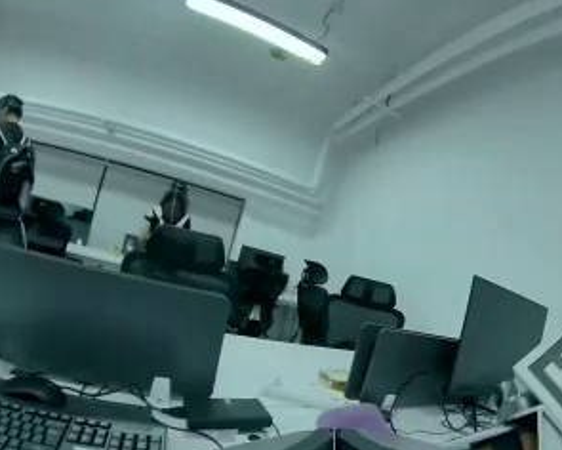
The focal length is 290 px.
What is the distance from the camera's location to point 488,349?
2.241 feet

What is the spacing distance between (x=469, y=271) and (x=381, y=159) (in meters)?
1.74

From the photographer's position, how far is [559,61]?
1.30 metres

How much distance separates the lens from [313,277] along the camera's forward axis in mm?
2168

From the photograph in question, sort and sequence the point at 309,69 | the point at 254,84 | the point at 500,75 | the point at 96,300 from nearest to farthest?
the point at 96,300 < the point at 500,75 < the point at 309,69 < the point at 254,84

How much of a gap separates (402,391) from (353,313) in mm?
1017

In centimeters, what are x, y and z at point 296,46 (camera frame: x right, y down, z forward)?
(8.4, -146.6, 227.3)

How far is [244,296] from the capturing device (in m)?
2.84

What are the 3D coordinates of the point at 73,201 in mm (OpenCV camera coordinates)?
(-2560, -383, 3333)

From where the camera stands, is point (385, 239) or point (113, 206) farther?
point (113, 206)

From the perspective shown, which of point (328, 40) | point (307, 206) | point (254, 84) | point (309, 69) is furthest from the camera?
point (307, 206)

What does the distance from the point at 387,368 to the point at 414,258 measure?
5.154 ft

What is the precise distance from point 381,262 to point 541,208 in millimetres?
1411

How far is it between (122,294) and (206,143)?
9.801 ft

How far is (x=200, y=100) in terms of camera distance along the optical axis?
330.1cm

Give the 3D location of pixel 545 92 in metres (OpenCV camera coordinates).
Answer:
(1.619, -0.962, 1.363)

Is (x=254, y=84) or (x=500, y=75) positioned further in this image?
(x=254, y=84)

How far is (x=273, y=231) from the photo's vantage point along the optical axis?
386.2cm

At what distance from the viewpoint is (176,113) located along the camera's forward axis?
10.606 feet

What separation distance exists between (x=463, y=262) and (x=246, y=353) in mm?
1488

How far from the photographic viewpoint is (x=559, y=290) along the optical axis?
0.99 metres

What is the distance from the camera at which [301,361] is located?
1.04 meters

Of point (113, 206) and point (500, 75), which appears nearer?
point (500, 75)
